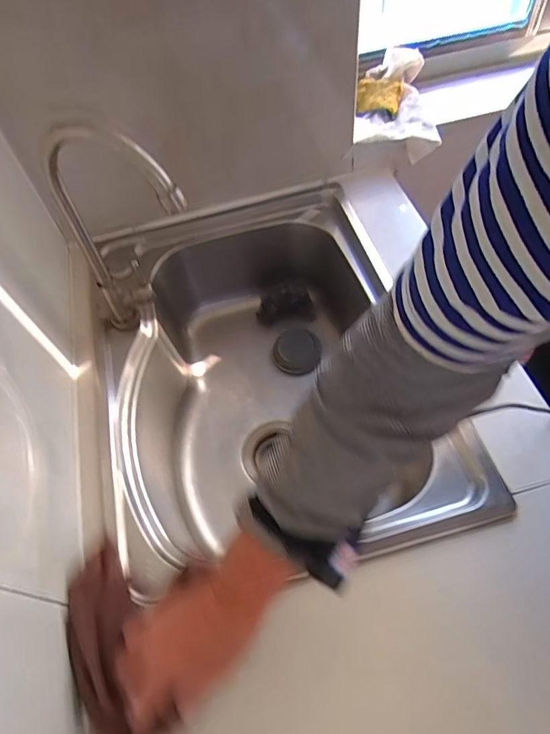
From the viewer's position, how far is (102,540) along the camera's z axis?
524mm

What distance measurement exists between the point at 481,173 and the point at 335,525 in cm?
26.0

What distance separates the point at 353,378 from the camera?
33.7 cm

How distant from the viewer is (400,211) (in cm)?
79.7

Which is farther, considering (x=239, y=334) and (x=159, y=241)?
(x=239, y=334)

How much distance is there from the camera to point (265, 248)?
841mm

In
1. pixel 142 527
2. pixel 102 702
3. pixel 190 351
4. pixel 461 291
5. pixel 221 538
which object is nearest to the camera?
pixel 461 291

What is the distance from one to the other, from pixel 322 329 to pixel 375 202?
261mm

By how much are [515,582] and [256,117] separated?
0.962 meters

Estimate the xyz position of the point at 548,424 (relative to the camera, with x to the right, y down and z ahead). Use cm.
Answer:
(30.4, 6.4, 52.9)

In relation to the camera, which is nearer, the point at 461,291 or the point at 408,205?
the point at 461,291

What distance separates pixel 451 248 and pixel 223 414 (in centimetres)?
55.6

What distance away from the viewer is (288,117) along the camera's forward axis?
2.844 feet

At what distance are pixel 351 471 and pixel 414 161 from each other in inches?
24.20

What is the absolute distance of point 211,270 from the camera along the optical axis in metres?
0.841

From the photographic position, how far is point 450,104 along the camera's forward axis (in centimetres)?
82.7

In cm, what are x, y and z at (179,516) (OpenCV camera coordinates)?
(-14.0, 21.8, 69.8)

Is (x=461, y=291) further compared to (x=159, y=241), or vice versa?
(x=159, y=241)

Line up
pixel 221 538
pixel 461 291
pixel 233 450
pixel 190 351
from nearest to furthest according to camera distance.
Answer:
pixel 461 291 < pixel 221 538 < pixel 233 450 < pixel 190 351

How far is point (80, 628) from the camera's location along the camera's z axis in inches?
17.30

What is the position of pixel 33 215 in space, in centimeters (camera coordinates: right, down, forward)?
(-35.2, -22.1, 69.7)

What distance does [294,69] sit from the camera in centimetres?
76.3

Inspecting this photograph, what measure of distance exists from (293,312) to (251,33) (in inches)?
17.53
